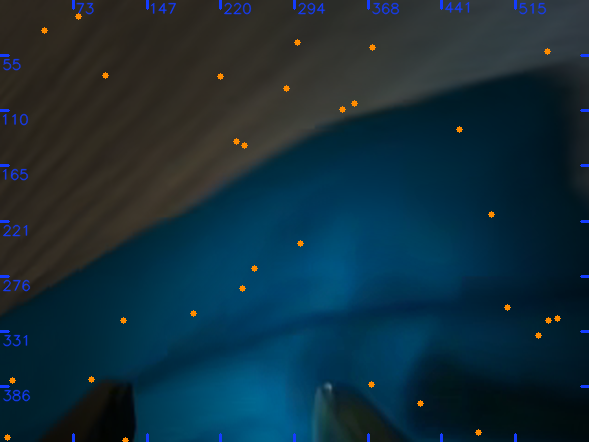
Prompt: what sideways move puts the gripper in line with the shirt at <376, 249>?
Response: 1.6 inches to the right.

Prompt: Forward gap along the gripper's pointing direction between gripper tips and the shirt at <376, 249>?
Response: Approx. 2.5 inches.

